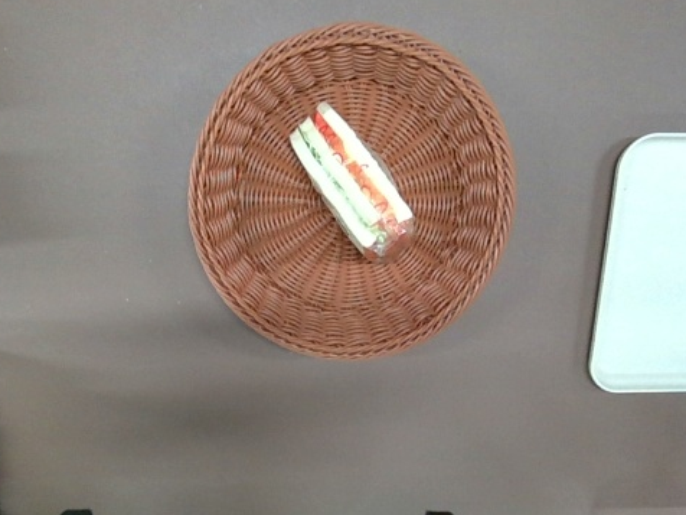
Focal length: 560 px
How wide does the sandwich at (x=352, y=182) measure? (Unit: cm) It's about 5.2 cm across.
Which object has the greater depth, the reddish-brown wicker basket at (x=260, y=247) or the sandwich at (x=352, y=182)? It would be the reddish-brown wicker basket.
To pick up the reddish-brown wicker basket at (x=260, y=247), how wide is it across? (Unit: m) Probably around 0.289 m.
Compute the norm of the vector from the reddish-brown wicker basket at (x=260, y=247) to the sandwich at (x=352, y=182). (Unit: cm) Straight line: 13.5 cm.
